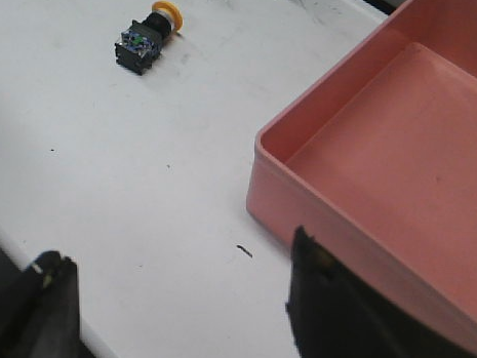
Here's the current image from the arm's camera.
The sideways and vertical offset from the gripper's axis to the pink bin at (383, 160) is 19.1 cm to the right and 10.7 cm down.
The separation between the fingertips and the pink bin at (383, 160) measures 40.5 cm.
